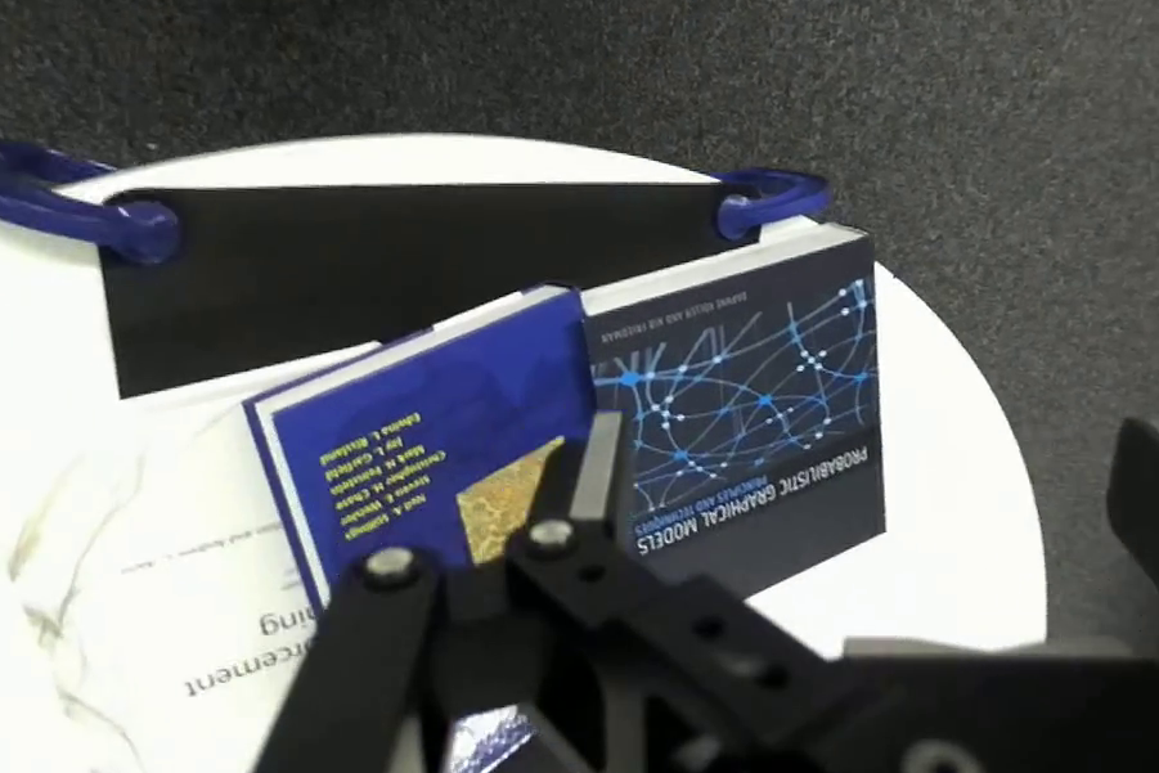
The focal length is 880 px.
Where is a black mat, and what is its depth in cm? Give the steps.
Pixel: (413, 257)
Endpoints: (105, 298), (738, 183)
Apparent span = √((738 − 105)² + (298 − 183)²) = 643 px
Real span ≈ 35.2 cm
Depth = focal length × real span ÷ apparent span = 880 × 35.2 ÷ 643 = 48.2 cm
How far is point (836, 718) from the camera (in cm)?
8.0
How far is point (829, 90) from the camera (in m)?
1.452
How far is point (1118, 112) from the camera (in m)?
1.803
